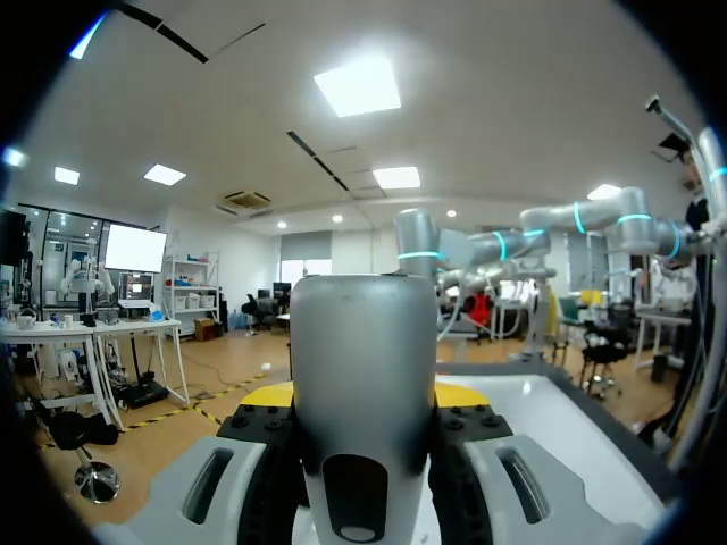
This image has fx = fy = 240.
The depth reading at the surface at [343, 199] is 407 centimetres.
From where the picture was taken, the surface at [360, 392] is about 7 centimetres away.
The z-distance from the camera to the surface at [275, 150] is 238 centimetres.
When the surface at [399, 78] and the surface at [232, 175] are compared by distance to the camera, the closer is the surface at [399, 78].
